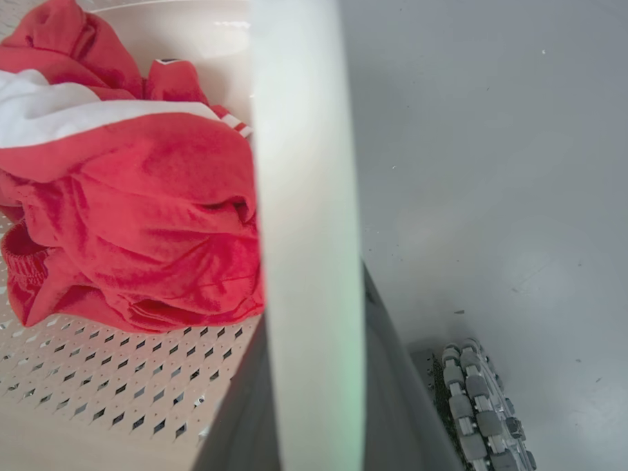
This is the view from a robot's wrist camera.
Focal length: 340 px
(1) I'm wondering how far point x=571, y=110 is from point x=472, y=74. I need it in inches. No need to be exact. Tell me briefly.
Solution: About 4 inches apart.
(2) I'm wondering how far point x=421, y=182 is from point x=477, y=226. I need it in inches. No need to be exact. Tell me briefly.
Solution: About 3 inches apart.
(3) I'm wondering how far point x=554, y=282 is from point x=475, y=282. I need it in inches. No need to be exact. Tell me briefly.
Solution: About 3 inches apart.
(4) Please tell me whether point x=472, y=74 or point x=475, y=282 is farther from the camera. Tell me briefly.
Solution: The farther one is point x=475, y=282.
(5) What distance is point x=477, y=226 from the camera at? I need it in inches. No need to be exact. Tell me briefly.
Solution: About 16 inches.
